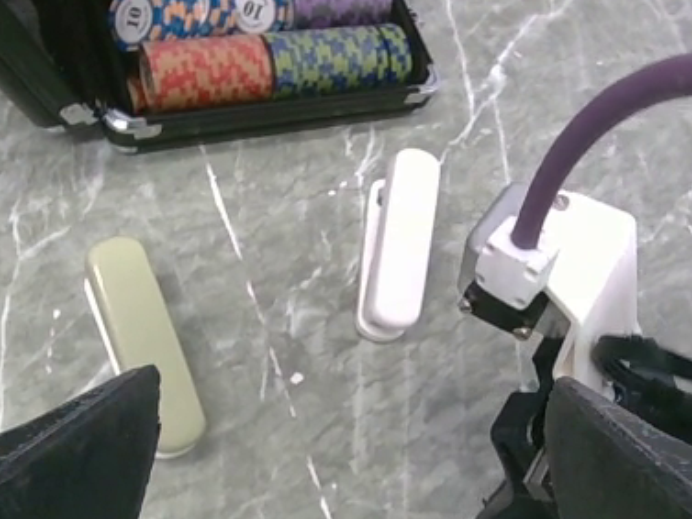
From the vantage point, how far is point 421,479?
0.39 meters

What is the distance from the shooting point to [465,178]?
19.13 inches

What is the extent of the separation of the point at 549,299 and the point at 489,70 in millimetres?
359

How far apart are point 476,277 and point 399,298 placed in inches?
6.77

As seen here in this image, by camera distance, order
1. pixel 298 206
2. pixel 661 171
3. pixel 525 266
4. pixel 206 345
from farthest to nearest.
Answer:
pixel 661 171 > pixel 298 206 > pixel 206 345 > pixel 525 266

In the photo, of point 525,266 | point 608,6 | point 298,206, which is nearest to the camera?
point 525,266

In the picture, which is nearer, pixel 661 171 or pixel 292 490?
pixel 292 490

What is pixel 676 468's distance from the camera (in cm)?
9.1

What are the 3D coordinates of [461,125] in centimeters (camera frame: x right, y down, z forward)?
(8.1, -9.3, 50.4)

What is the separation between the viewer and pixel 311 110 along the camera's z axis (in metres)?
0.44

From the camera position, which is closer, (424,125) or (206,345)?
(206,345)

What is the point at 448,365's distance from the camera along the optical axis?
1.386ft

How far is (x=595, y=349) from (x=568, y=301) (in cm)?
2.8

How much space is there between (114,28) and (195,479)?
26.1cm

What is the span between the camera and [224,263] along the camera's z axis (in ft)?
1.34

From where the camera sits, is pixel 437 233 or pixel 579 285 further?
pixel 437 233

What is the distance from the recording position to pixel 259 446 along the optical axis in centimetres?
37.1

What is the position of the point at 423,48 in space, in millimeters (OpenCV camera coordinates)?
(50, -135, 469)

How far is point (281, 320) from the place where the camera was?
405mm

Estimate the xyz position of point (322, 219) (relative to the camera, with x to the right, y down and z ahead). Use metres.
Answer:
(-0.014, -0.024, 0.440)

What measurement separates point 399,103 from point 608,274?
276 mm

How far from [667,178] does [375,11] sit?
258mm

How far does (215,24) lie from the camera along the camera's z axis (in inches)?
16.94
